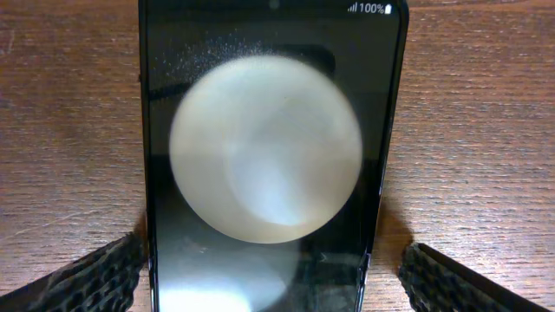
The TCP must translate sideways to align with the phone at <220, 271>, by 2 cm left.
